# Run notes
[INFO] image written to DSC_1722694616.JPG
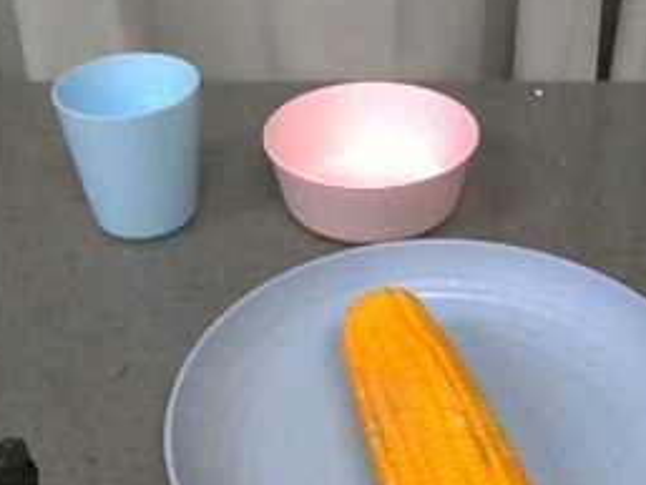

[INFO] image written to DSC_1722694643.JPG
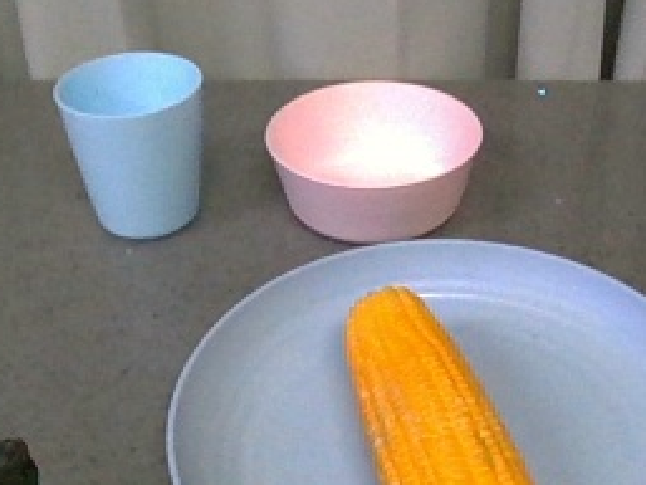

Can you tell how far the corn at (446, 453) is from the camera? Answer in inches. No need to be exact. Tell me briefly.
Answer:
14 in.
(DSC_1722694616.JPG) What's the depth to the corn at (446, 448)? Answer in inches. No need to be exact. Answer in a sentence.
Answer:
It's about 14 in away.
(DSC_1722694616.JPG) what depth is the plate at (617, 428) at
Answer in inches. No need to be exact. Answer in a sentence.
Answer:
I'd say 16 in.
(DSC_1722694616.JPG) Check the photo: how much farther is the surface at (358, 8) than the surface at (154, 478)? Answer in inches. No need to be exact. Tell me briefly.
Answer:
Just about 11 in.
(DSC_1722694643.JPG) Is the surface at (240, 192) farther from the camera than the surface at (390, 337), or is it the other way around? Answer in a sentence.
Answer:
The surface at (240, 192) is further.
